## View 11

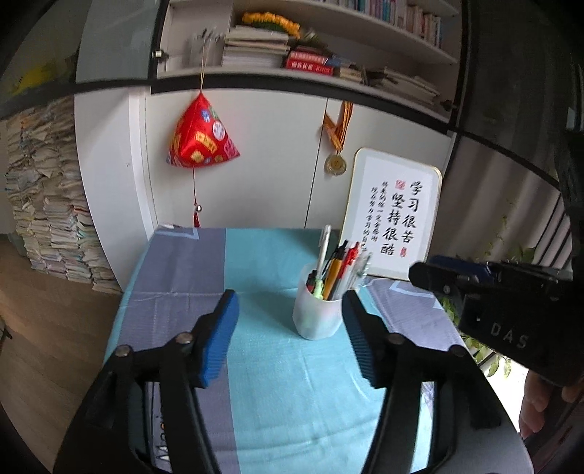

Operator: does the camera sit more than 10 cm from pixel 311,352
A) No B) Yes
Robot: B) Yes
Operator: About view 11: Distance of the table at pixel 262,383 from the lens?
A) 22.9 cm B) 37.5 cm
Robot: A) 22.9 cm
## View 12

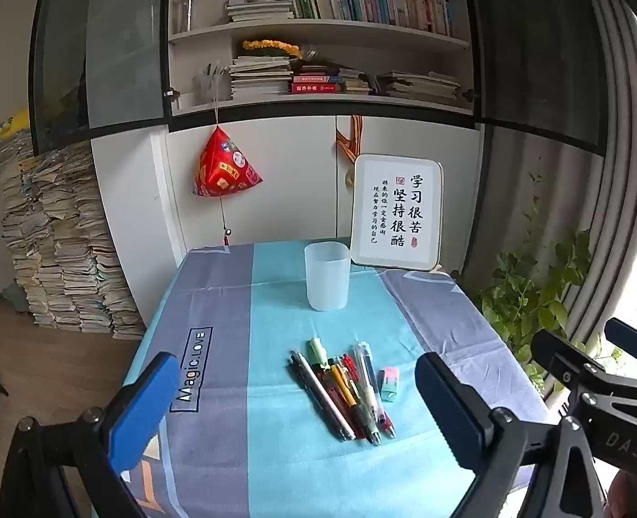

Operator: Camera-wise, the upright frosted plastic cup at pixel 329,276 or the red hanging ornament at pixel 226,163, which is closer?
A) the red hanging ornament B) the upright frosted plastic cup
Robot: B) the upright frosted plastic cup
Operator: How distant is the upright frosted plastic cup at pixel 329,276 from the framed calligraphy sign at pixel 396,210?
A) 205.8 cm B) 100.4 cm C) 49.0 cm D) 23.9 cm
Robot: D) 23.9 cm
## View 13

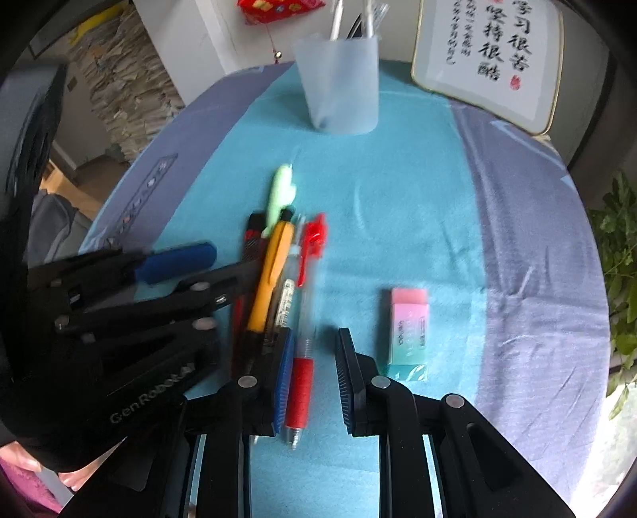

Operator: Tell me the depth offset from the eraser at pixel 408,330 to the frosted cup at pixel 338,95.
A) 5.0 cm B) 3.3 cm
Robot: A) 5.0 cm
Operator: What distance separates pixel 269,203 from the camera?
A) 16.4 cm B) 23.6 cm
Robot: A) 16.4 cm
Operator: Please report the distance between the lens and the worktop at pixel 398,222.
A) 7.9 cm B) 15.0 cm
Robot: B) 15.0 cm
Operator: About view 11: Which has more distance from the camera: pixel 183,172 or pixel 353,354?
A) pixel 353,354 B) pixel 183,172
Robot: B) pixel 183,172
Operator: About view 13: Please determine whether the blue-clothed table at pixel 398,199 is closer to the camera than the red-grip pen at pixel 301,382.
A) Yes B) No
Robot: B) No
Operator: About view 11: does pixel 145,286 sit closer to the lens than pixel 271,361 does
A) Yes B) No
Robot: B) No
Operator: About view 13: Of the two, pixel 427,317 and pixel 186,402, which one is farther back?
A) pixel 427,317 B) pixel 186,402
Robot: A) pixel 427,317
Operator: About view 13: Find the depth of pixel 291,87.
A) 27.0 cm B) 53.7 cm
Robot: A) 27.0 cm
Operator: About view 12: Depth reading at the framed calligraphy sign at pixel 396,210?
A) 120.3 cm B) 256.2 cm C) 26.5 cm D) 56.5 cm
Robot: D) 56.5 cm
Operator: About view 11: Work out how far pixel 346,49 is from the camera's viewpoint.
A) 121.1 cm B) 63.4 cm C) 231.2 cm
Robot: B) 63.4 cm
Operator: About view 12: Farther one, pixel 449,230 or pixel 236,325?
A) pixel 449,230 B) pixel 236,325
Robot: A) pixel 449,230
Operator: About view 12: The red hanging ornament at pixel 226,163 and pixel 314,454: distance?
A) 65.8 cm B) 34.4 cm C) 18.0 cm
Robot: A) 65.8 cm
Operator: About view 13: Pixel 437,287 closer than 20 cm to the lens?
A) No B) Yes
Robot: B) Yes
